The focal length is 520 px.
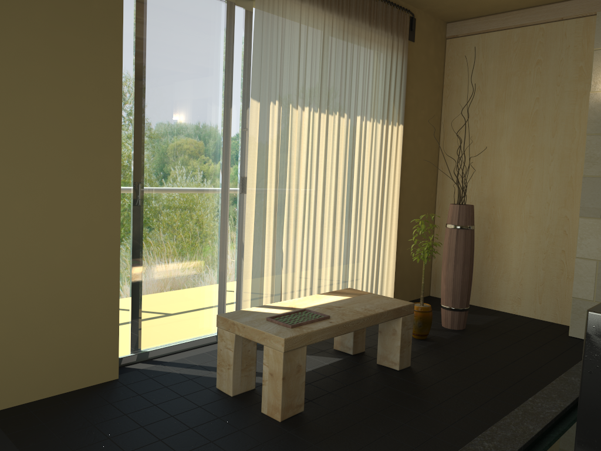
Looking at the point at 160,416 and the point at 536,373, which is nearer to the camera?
the point at 160,416

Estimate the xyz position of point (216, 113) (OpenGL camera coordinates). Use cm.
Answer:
(-54, 67, -337)

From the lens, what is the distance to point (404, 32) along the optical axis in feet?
14.6

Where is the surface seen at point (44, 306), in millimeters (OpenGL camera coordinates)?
(-1249, -435, -2537)

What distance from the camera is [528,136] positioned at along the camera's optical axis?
14.7ft

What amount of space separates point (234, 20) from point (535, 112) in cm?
268

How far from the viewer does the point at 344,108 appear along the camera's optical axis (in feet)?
13.0

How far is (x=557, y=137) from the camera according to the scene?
14.2ft

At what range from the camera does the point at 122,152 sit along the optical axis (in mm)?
2935

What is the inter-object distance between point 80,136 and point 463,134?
3.53 meters

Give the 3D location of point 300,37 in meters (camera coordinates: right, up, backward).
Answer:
(0.00, 1.23, -3.55)

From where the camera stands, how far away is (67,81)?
2.52 m

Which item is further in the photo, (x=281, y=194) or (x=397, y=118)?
(x=397, y=118)

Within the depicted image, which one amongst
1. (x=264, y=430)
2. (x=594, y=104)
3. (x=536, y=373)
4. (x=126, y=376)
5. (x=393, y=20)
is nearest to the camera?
(x=264, y=430)

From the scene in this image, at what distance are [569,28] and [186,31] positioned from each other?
310 cm

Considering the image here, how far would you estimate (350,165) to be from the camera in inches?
161

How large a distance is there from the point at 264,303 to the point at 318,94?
1.52m

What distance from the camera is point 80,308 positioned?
2.67 meters

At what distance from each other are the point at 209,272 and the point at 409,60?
2612 mm

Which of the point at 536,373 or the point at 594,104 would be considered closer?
the point at 536,373

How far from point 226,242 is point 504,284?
2.64 meters

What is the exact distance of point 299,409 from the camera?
2520mm

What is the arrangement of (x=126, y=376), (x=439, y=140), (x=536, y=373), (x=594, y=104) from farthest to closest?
(x=439, y=140), (x=594, y=104), (x=536, y=373), (x=126, y=376)
